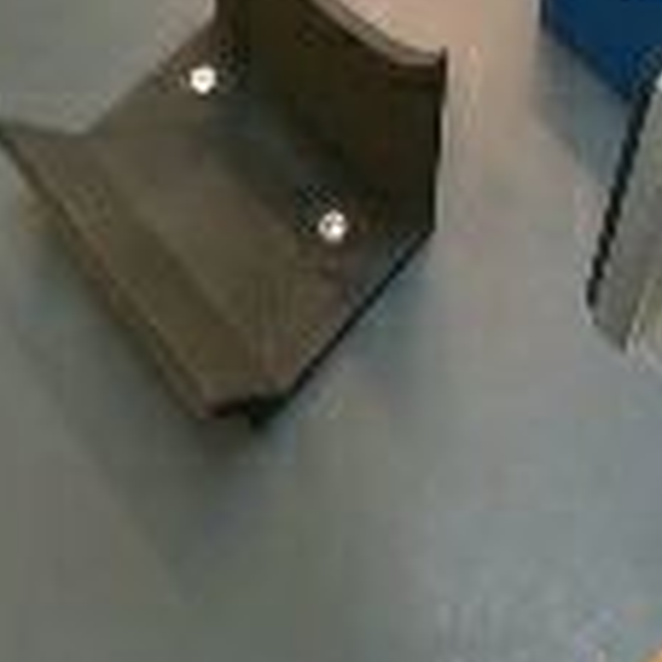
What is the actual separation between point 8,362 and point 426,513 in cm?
15.3

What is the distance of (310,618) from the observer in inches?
11.43

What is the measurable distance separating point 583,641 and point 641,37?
0.563ft

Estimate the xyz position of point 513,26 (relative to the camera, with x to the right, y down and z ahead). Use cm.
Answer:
(7.9, -9.8, 38.1)

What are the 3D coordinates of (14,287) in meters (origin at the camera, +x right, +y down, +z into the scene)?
(-0.117, -0.012, 0.340)

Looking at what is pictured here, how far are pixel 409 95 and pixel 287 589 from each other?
4.94 inches

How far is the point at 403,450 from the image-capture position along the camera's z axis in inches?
12.21

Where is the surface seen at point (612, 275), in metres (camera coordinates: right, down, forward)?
(0.040, -0.006, 0.128)

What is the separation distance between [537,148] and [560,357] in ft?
0.234

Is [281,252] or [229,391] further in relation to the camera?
[281,252]

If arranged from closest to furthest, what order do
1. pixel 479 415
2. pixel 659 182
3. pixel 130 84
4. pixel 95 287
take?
pixel 659 182
pixel 479 415
pixel 95 287
pixel 130 84

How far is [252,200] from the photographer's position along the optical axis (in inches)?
13.48

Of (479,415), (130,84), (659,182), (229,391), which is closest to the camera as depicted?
(659,182)

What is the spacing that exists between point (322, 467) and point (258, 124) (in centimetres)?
10.9

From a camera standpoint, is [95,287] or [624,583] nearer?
[624,583]

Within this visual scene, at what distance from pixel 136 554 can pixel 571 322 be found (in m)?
0.162

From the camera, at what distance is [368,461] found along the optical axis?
309 millimetres

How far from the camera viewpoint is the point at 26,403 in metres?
0.322

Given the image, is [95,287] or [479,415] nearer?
[479,415]

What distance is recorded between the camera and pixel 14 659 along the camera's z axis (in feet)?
0.948

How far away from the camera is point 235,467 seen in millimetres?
310

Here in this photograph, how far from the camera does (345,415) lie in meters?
0.316

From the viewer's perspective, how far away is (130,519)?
0.305 m
